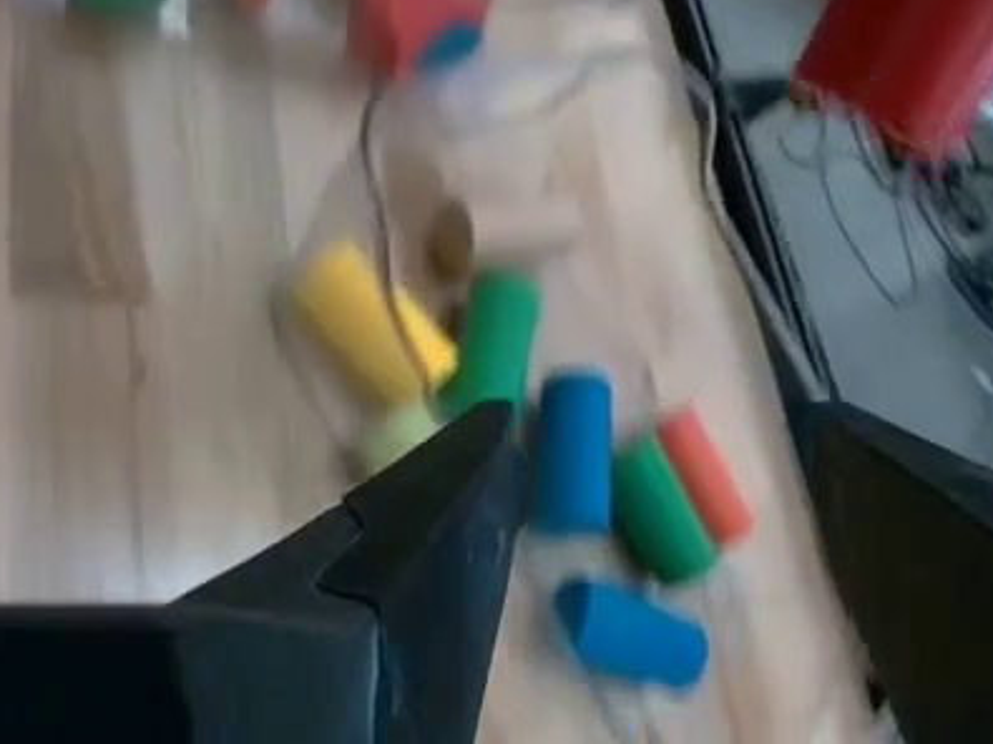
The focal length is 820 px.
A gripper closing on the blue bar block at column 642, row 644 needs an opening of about 1.2 in.
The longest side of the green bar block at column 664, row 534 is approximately 2.3 in.
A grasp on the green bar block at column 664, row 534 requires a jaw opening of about 1.2 in.
